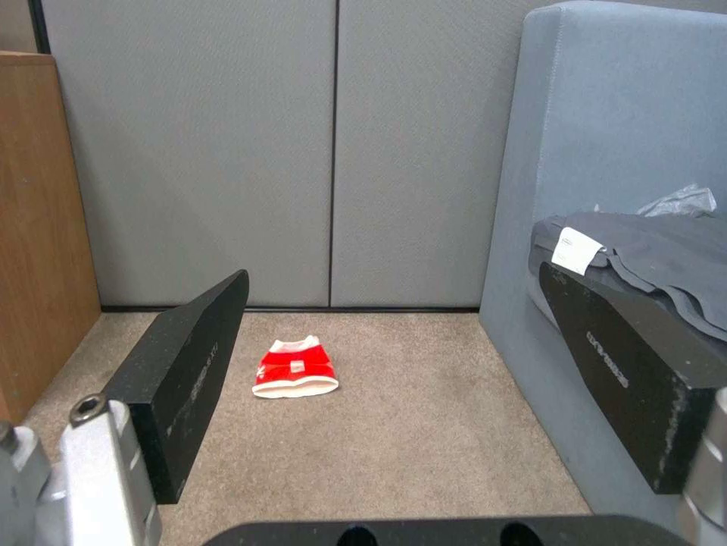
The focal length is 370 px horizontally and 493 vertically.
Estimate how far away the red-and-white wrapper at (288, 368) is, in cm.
77.0
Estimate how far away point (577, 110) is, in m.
0.703
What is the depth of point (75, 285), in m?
0.817
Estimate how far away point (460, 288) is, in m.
1.056
